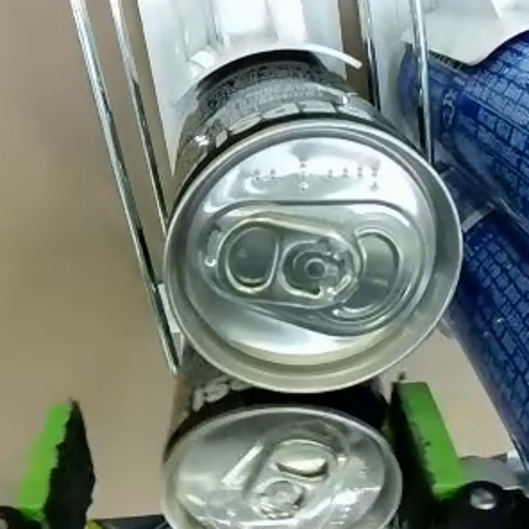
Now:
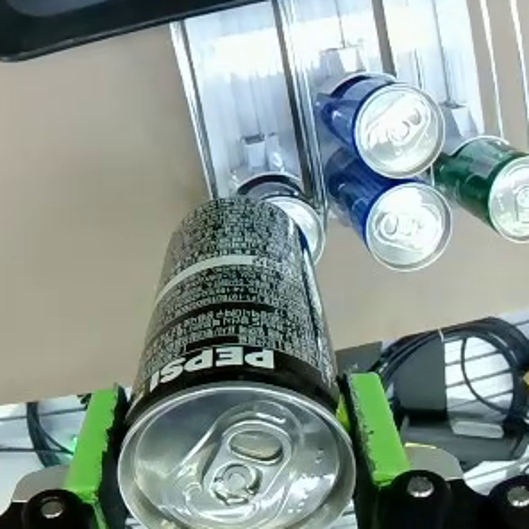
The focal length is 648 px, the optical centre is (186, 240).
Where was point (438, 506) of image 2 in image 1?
on the gripper
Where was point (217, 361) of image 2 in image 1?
moved
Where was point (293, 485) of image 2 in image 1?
moved
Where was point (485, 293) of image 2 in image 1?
out of view
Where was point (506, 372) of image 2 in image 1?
out of view
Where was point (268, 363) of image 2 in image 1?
moved
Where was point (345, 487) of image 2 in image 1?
on the gripper
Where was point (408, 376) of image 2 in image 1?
hidden
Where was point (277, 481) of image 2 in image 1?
moved
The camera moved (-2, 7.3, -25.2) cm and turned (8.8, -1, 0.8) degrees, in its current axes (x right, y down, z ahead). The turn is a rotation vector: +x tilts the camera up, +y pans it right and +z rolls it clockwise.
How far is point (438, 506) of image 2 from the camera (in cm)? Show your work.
In image 1: it moves with the camera, so can't triangulate
Estimated depth ≈ 9.5 cm
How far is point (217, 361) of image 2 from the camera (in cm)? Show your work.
In image 1: it moved, so can't triangulate
Estimated depth ≈ 12.8 cm
